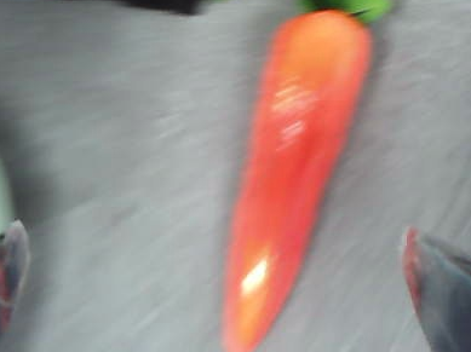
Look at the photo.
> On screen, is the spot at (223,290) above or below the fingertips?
Below.
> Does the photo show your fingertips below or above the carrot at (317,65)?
Below.
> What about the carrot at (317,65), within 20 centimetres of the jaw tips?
Yes.
